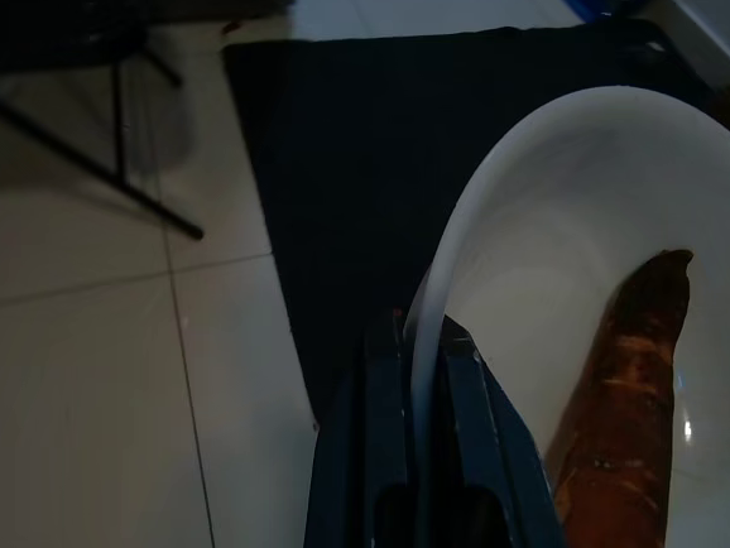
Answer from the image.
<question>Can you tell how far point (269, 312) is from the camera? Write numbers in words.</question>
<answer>eight hundred forty-five millimetres</answer>
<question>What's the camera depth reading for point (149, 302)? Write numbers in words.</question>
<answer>eight hundred thirty-two millimetres</answer>
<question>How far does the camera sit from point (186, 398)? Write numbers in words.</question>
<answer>seven hundred eighty-one millimetres</answer>
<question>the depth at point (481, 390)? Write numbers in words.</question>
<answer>seventy-five millimetres</answer>
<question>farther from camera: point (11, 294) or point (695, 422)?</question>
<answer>point (11, 294)</answer>
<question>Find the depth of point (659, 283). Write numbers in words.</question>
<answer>one hundred forty-five millimetres</answer>
